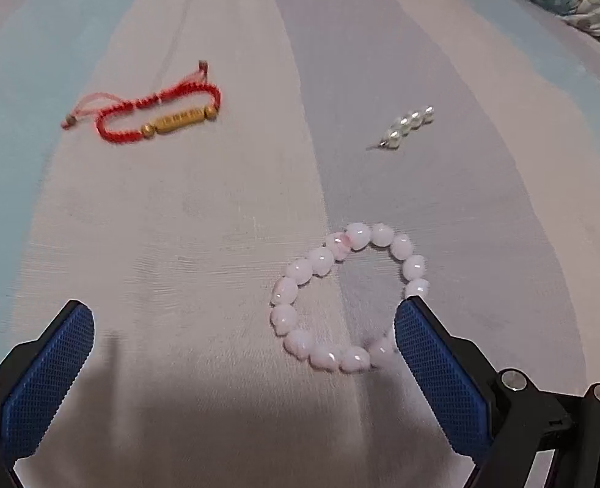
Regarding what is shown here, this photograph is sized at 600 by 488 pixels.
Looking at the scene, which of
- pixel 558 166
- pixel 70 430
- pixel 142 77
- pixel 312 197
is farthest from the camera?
pixel 558 166

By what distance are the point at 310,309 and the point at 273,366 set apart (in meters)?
0.03

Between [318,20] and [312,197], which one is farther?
[318,20]

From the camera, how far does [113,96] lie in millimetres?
205

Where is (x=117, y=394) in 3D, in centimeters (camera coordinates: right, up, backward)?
(-6.9, -6.2, -12.7)

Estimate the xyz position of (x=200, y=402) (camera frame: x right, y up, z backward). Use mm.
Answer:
(-36, -62, -133)

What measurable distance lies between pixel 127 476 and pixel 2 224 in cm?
13.8

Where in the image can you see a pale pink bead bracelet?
[346,296]

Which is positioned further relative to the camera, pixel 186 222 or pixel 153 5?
pixel 153 5

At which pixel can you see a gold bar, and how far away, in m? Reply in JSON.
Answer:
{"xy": [181, 121], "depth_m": 0.195}

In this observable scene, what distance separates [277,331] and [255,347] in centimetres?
1.1

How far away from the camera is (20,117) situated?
186 millimetres

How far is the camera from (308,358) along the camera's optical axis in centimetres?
14.8

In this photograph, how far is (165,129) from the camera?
19.1 centimetres

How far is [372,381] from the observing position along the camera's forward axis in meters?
0.15

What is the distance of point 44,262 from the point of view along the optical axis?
145 mm

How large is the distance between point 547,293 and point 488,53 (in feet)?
0.86

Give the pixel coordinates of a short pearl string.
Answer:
(407, 124)

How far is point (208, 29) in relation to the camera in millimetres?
261

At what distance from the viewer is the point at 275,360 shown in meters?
0.15
